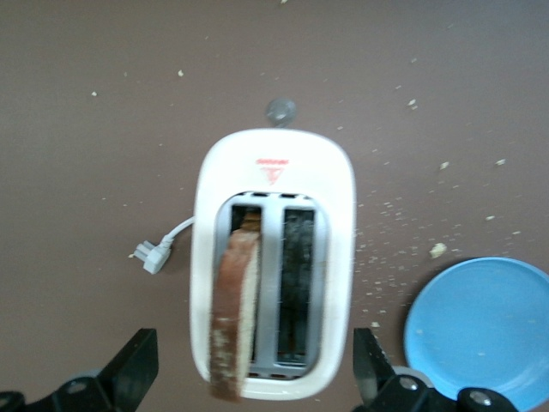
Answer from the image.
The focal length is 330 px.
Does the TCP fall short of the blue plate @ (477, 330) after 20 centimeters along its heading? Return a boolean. true
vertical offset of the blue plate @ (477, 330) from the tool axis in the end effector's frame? 11.0 centimeters down
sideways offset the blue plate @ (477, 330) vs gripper 26.1 centimeters to the right
